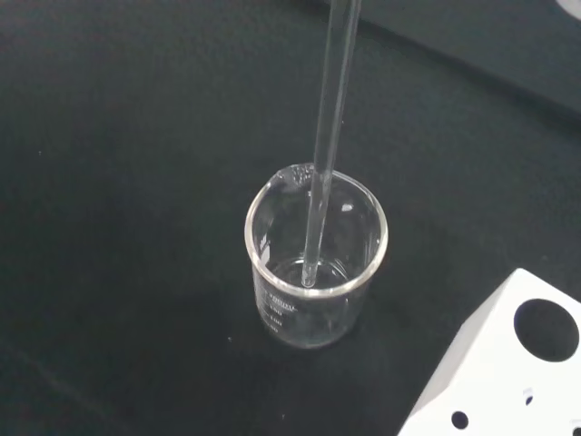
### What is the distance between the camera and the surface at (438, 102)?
435 mm.

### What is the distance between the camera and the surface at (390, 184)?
396 mm.

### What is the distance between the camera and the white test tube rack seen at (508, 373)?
247 mm.

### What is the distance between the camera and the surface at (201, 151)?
403 mm.

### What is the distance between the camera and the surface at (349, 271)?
343 mm.

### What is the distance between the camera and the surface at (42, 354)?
328 mm.

